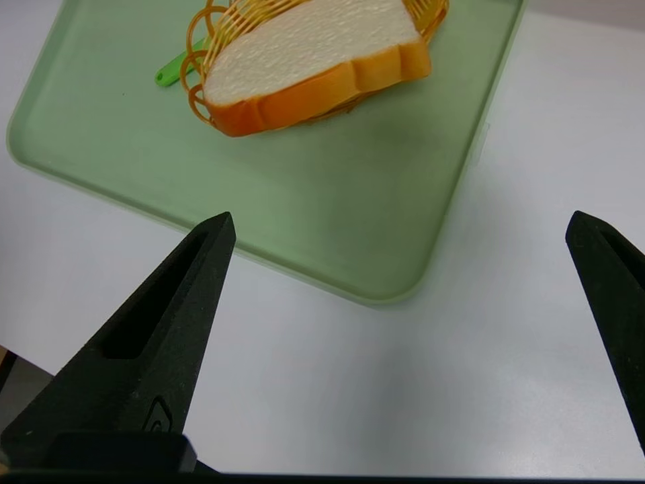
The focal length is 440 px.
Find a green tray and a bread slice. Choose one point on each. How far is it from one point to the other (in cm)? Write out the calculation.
Green tray: pixel (332, 187), depth ≈ 30.5 cm
Bread slice: pixel (341, 48), depth ≈ 23.2 cm
Offset in the image plane ≈ 6.6 cm
Depth offset = 30.5 − 23.2 = 7.3 cm
Straight-line distance = √(offset in the image plane² + depth offset²) = √(6.6² + 7.3²) = 9.8 cm
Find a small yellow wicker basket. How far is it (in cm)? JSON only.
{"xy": [222, 32], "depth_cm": 29.6}
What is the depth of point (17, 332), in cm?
35.0
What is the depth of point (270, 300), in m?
0.304
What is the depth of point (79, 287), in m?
0.343
